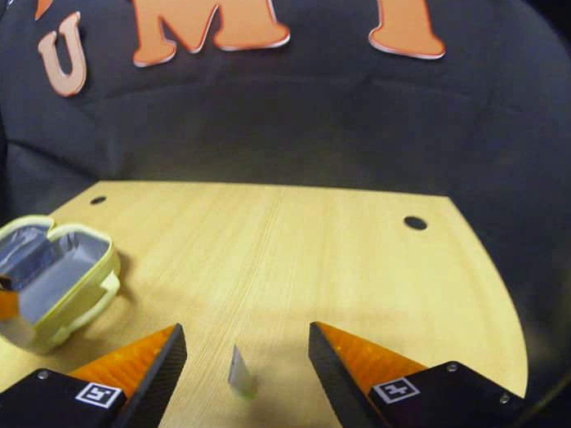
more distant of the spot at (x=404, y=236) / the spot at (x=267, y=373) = The spot at (x=404, y=236)
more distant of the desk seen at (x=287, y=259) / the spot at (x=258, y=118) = The spot at (x=258, y=118)
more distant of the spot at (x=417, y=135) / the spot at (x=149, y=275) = The spot at (x=417, y=135)
